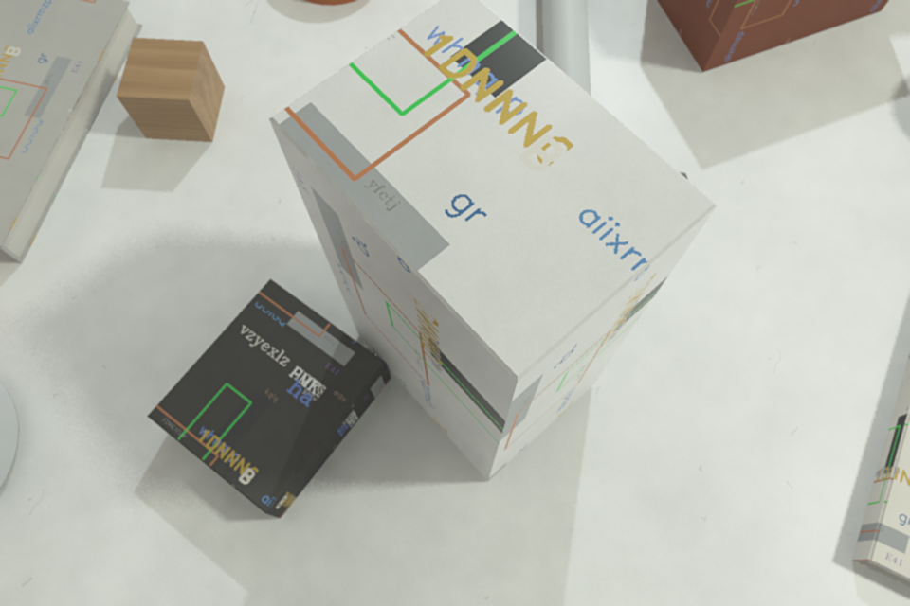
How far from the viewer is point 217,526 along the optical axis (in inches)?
12.44

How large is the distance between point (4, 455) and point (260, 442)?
0.118m

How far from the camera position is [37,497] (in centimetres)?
32.1

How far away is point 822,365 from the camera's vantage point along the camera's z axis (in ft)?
1.118

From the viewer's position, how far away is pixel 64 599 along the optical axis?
306 millimetres

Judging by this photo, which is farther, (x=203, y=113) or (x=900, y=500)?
(x=203, y=113)

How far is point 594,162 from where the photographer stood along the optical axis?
0.178 metres

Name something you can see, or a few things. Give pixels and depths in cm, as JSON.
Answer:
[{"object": "cube", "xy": [172, 89], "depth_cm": 35.6}]

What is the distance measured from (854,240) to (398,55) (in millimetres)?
282

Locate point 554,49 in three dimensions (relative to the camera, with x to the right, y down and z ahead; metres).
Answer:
(0.053, -0.135, 0.380)

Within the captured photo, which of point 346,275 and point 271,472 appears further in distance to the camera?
point 271,472

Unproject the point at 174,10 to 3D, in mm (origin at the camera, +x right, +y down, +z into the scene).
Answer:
(-164, -172, 420)

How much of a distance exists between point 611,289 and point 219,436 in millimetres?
201

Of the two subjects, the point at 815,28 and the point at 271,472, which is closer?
the point at 271,472

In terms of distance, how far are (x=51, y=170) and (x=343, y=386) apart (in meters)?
0.202

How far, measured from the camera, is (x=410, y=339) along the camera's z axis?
9.21 inches

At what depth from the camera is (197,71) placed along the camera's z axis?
1.187ft

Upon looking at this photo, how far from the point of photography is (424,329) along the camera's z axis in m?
0.204
